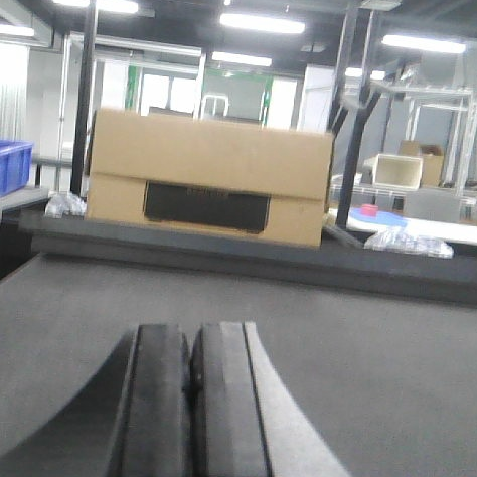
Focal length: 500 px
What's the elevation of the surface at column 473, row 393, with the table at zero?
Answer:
0mm
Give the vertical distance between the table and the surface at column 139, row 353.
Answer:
207mm
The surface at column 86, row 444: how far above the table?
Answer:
204mm
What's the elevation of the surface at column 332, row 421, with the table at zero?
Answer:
0mm
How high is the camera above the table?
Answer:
249mm
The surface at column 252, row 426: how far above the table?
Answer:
205mm
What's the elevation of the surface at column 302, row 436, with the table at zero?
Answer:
205mm
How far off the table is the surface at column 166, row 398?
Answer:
205mm
